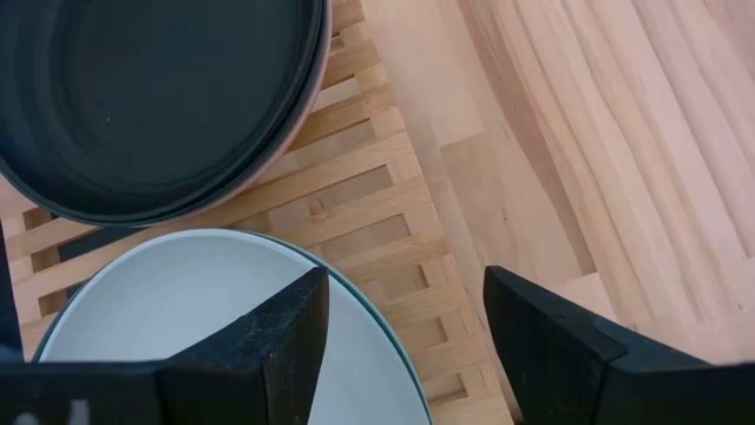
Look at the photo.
To line the gripper up with the dark plate at [153, 84], it needs to move 129 mm left.
Depth-wise, along the approach, the dark plate at [153, 84] lies in front of the fingers by 119 mm.
Aligning the TCP with the pale plate at [179, 287] requires a shift to the left.
The distance between the lens and the pale plate at [179, 287] is 175 mm.
